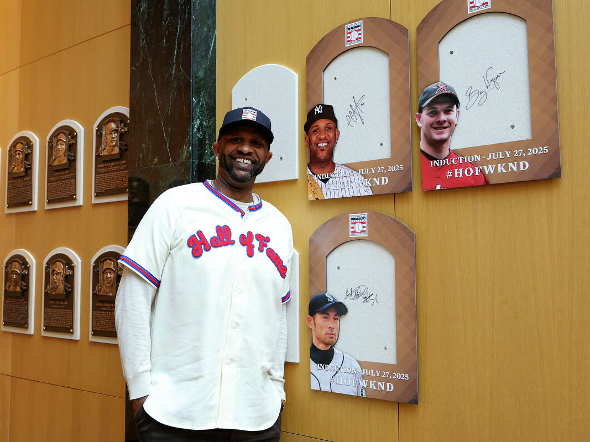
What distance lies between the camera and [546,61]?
1.78 m

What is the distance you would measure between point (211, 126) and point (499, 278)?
1.51 metres

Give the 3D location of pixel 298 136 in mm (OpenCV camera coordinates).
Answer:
(17, -381, 2339)

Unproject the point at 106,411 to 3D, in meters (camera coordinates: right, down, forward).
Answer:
(-1.05, 1.06, 2.86)

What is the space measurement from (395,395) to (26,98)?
3069 mm

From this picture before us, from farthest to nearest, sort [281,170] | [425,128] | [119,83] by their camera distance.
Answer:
[119,83], [281,170], [425,128]

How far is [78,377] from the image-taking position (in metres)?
3.01

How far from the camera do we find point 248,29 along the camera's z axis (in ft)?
8.49

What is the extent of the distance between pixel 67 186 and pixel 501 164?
8.22ft

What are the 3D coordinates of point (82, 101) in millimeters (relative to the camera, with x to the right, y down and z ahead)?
(-1307, -734, 3169)

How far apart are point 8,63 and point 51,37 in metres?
0.50

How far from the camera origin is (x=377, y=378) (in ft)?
6.64

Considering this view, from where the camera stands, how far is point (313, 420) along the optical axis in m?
2.20

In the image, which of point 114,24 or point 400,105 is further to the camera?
point 114,24

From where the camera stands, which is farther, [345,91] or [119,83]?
[119,83]

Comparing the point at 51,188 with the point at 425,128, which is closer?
the point at 425,128

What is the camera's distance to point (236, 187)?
80.8 inches

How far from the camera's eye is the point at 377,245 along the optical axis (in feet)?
6.85

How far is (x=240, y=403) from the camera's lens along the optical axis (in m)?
1.89

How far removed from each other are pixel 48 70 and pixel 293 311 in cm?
239

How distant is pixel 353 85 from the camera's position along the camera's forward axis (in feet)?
7.21

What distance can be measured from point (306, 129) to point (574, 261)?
1.16m

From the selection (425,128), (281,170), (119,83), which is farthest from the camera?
(119,83)
